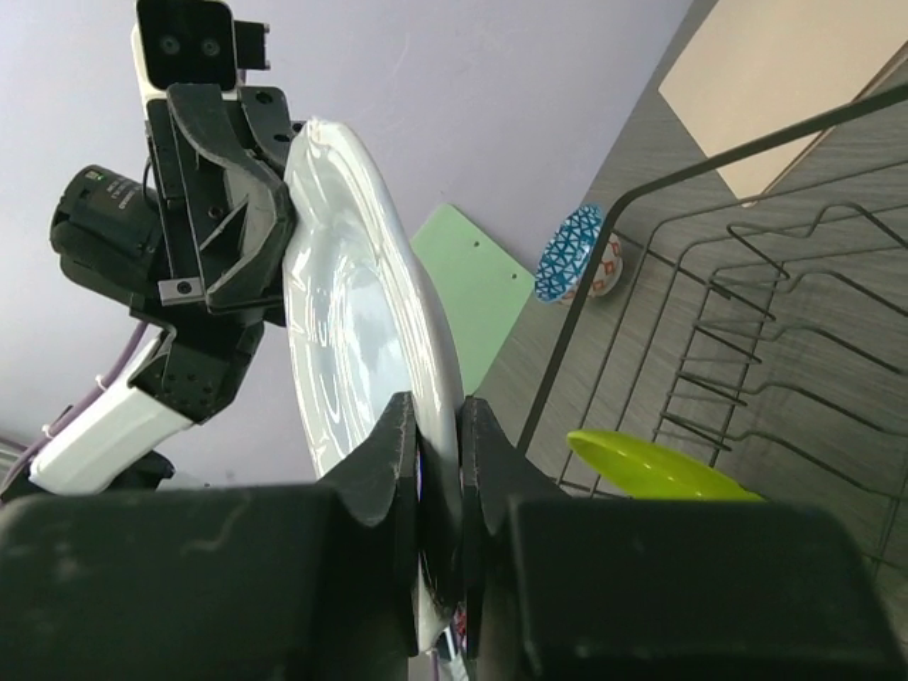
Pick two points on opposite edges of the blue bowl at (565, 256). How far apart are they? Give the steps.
Physical size ≈ 11.6 cm
Edge pixels: (543, 301), (591, 205)
Apparent size = √((591 − 543)² + (301 − 205)²) = 107 px
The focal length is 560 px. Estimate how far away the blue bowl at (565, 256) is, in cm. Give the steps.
Distance = focal length × physical size ÷ apparent size = 560 × 11.6 ÷ 107 = 60.7 cm
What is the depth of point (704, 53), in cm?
60.5
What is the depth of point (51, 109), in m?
0.64
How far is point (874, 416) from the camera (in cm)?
30.0
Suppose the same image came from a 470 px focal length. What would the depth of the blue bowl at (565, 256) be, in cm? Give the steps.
Distance = focal length × physical size ÷ apparent size = 470 × 11.6 ÷ 107 = 51.0 cm
